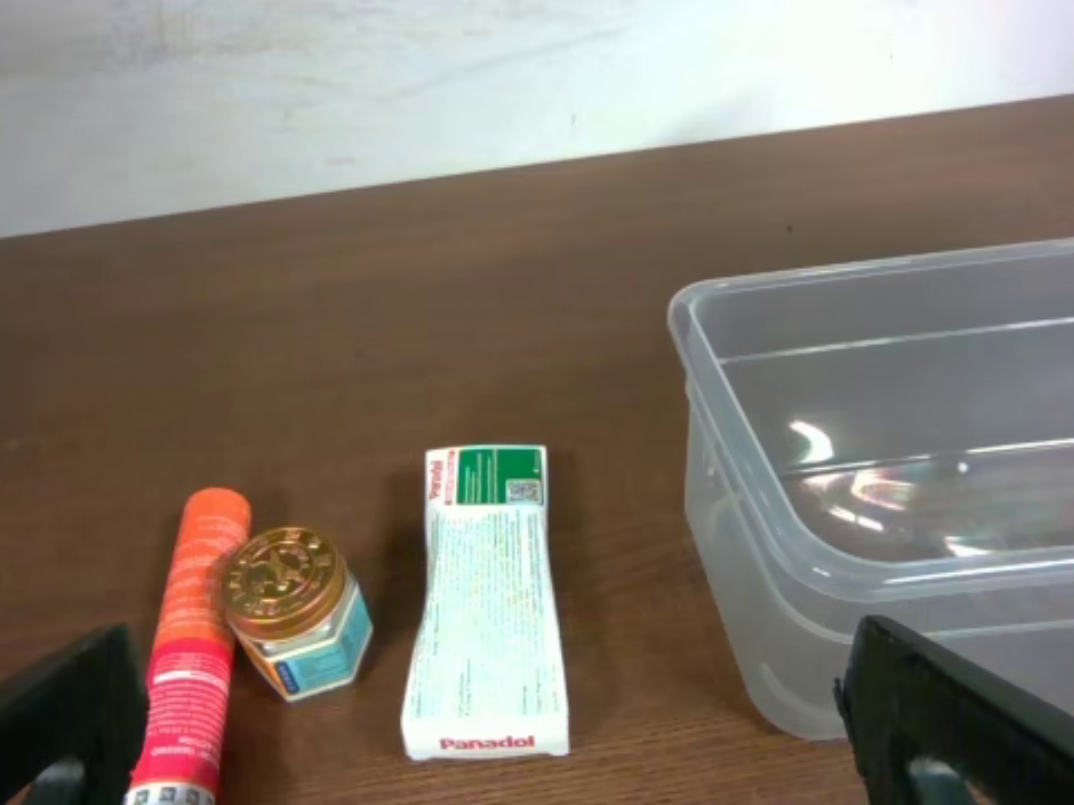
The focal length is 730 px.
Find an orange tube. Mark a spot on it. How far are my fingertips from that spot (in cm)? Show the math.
Where the fingertips would meet: at (494, 661), depth ≈ 9.5 cm
Orange tube: at (189, 671), depth ≈ 23.5 cm
Ahead = object depth − fingertip depth = 23.5 − 9.5 = 14.0 cm
Right of the fingertips ≈ -10.1 cm
Down from the fingertips ≈ 5.3 cm
Total distance = √(ahead² + right² + down²) = √(14.0² + (-10.1)² + 5.3²) = 18.1 cm
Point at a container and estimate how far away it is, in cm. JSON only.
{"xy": [298, 613], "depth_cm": 23.1}
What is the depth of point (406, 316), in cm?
44.0
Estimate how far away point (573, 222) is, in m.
0.516
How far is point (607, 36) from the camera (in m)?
0.547
